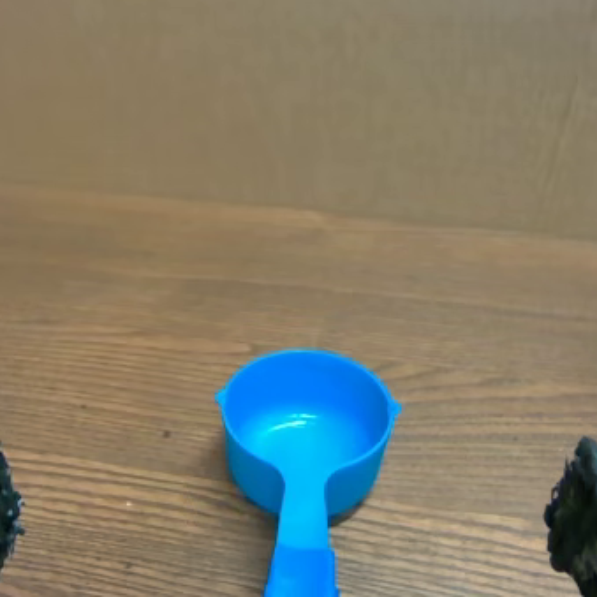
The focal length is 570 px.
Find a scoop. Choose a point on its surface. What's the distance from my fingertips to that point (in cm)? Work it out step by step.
Where the fingertips would meet: at (292, 484), depth ≈ 9.5 cm
Scoop: at (309, 409), depth ≈ 33.6 cm
Ahead = object depth - fingertip depth = 33.6 - 9.5 = 24.1 cm
Right of the fingertips ≈ 0.7 cm
Down from the fingertips ≈ 4.1 cm
Straight-line distance = sqrt(ahead^2 + right^2 + down^2) = sqrt(24.1^2 + 0.7^2 + 4.1^2) = 24.5 cm
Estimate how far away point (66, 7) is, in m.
0.564
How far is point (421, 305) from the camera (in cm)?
46.7
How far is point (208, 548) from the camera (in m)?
0.269
